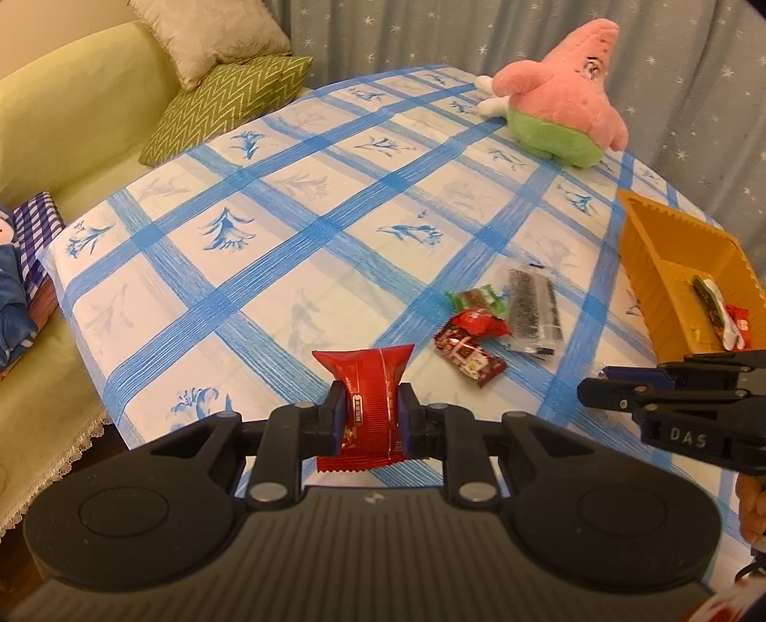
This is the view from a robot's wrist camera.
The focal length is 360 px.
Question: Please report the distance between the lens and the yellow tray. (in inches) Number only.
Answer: 13.1

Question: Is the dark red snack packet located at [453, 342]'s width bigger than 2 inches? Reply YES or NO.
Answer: NO

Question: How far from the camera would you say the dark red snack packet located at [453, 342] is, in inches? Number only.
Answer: 9.2

